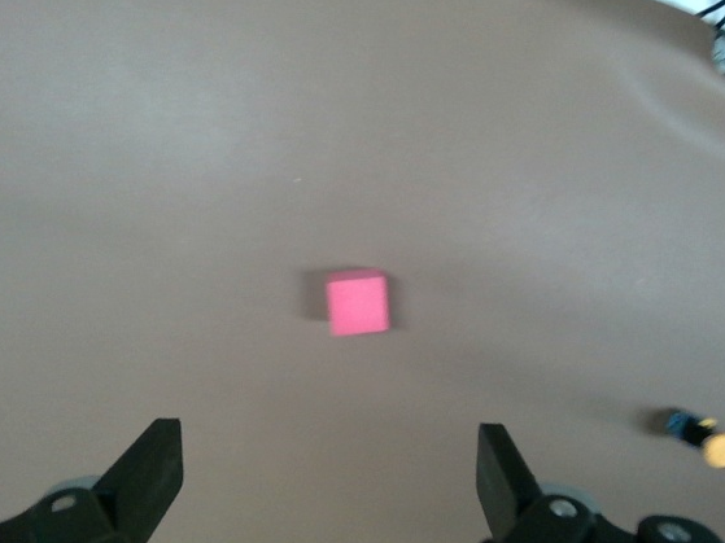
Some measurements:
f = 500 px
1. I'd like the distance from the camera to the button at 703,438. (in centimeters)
approx. 59.4cm
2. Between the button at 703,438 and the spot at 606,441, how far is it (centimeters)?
approx. 10.7cm
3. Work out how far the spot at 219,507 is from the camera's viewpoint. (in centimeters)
approx. 62.8cm
